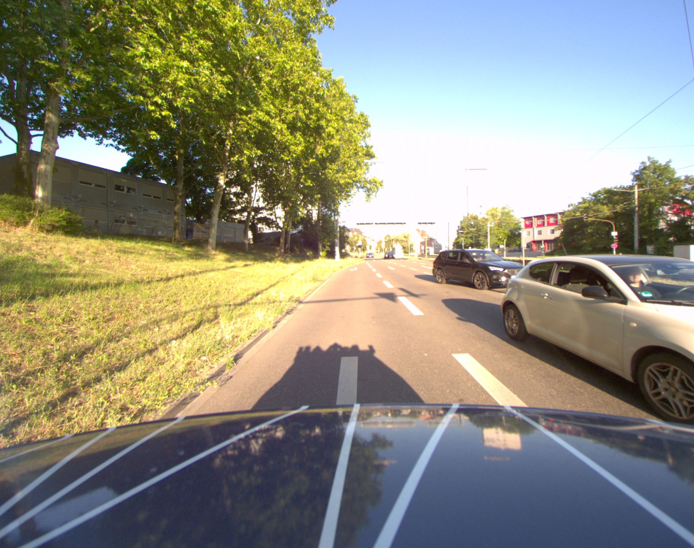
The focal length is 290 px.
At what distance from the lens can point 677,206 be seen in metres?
36.7

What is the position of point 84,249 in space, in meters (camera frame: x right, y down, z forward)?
(-9.68, -0.94, 11.13)

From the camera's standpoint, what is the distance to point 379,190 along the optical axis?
39.4 m

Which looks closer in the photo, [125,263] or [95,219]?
[125,263]

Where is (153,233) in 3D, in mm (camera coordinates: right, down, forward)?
(-18961, -3996, 29185)

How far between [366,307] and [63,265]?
897 centimetres

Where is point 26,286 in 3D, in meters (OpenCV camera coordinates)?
(-6.79, 0.26, 6.48)

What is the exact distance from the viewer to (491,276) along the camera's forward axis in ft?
35.9

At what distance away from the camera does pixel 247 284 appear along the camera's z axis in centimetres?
1341

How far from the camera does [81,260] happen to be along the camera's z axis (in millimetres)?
9804

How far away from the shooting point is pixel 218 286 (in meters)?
11.3

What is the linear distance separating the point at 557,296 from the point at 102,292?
977 centimetres

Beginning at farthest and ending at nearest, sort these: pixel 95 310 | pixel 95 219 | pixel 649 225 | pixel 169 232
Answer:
pixel 649 225 → pixel 169 232 → pixel 95 219 → pixel 95 310

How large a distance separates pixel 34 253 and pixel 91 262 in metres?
1.30

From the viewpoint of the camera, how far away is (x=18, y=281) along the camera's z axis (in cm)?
650

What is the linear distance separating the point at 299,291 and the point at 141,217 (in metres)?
23.8

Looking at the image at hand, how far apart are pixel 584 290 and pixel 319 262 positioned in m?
32.4

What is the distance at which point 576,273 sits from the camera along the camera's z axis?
3719 mm

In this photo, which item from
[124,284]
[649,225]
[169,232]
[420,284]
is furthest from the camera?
[649,225]

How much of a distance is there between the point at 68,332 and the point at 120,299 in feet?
7.44

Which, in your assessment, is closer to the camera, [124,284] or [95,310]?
[95,310]

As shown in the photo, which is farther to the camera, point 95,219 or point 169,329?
point 95,219

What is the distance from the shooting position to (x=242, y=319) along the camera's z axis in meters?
7.63
